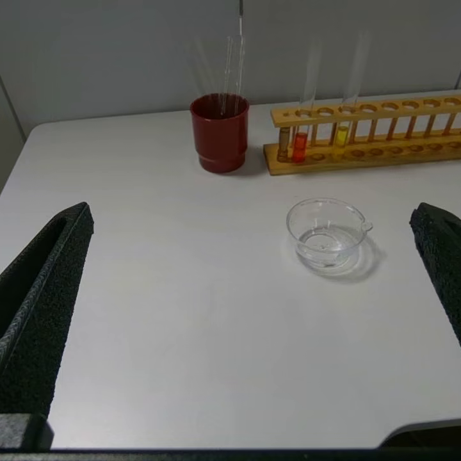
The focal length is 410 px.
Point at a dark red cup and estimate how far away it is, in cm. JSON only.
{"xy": [220, 129], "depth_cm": 54.1}
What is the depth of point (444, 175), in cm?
56.1
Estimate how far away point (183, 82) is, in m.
0.720
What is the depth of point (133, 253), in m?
0.489
